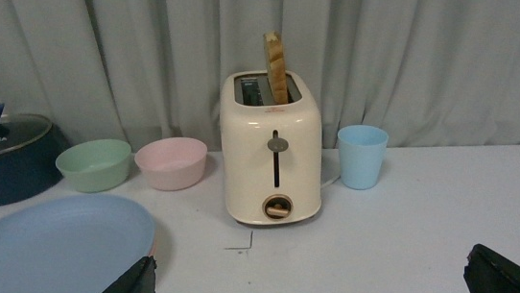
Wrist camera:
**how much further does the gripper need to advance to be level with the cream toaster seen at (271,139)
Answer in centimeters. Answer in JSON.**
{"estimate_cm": 32.5}

